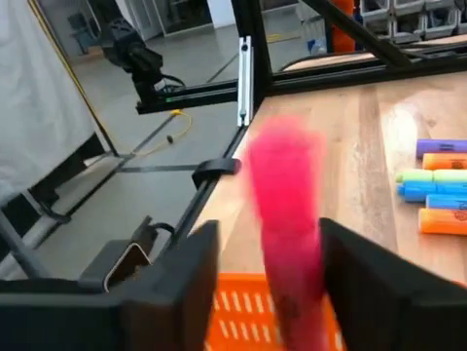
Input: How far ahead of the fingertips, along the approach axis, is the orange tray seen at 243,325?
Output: 0.051 m
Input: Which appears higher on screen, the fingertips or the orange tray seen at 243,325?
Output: the fingertips
